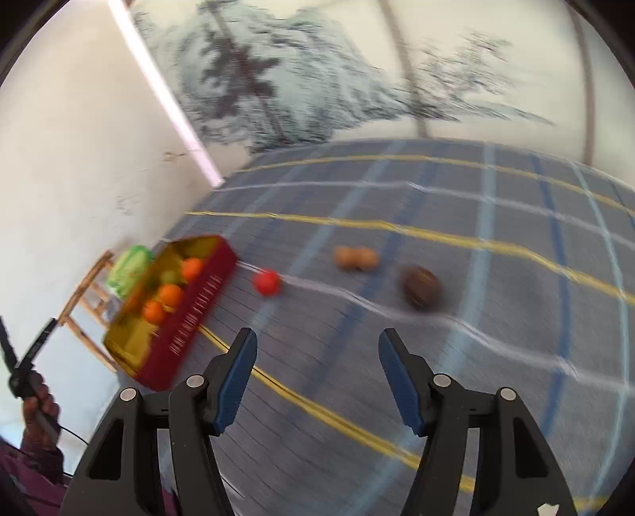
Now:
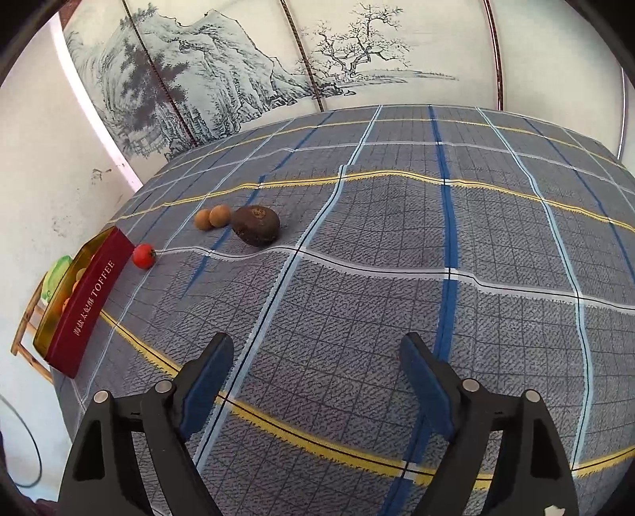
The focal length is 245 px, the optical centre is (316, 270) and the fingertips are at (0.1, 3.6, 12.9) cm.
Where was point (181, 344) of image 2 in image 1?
[368, 411]
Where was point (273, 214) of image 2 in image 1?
[435, 280]
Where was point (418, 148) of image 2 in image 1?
[536, 217]
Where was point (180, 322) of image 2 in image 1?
[354, 383]
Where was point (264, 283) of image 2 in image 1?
[444, 358]
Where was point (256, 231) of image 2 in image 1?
[418, 295]
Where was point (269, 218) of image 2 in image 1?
[433, 284]
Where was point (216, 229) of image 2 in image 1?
[361, 273]
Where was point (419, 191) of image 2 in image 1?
[545, 277]
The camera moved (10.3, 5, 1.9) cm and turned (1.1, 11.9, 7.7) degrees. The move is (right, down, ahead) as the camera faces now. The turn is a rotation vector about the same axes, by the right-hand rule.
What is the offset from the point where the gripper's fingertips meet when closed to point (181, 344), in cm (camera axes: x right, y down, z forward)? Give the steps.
Match in image 1: (368, 411)
Lens distortion: too large to triangulate
Estimated depth ≈ 13.7 cm
Right of the camera ≈ -8.8 cm
Down from the camera ≈ 4.8 cm
Offset = (right, down, depth) − fingertips = (-8.8, 4.8, 13.7) − (0.1, 3.6, 12.9) = (-8.9, 1.2, 0.8) cm
Between the fingers? no
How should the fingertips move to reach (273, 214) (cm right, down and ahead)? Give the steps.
Match in image 1: (435, 280)
Lens distortion: too large to triangulate
Estimated depth ≈ 20.3 cm
Right of the camera = (x − centre x) × depth ÷ focal length = (273 − 316) × 20.3 ÷ 245 = -3.6 cm
Down from the camera = (y − centre y) × depth ÷ focal length = (214 − 270) × 20.3 ÷ 245 = -4.6 cm
Offset = (right, down, depth) − fingertips = (-3.6, -4.6, 20.3) − (0.1, 3.6, 12.9) = (-3.7, -8.2, 7.4) cm
Between the fingers? no
